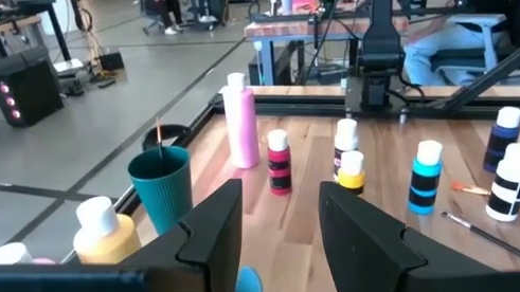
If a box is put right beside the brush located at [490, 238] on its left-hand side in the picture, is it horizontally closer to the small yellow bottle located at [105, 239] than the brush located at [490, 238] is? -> yes
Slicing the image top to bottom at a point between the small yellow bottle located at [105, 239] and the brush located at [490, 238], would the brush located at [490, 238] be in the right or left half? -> right
